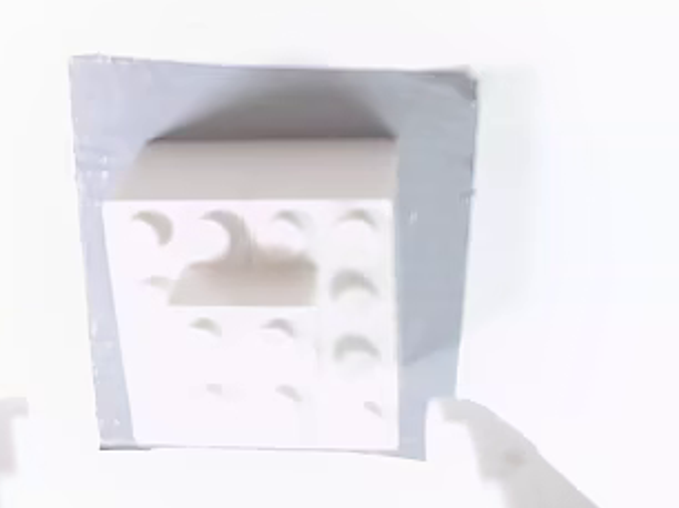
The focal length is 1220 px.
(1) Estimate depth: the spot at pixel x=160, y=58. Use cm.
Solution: 15 cm
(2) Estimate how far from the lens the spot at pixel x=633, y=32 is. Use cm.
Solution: 14 cm
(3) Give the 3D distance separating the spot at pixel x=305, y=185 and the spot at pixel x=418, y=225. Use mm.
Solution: 22 mm
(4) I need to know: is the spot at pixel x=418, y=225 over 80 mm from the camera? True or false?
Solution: true
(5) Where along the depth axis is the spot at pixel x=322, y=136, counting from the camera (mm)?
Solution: 154 mm
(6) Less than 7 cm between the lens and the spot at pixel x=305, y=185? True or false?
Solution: false
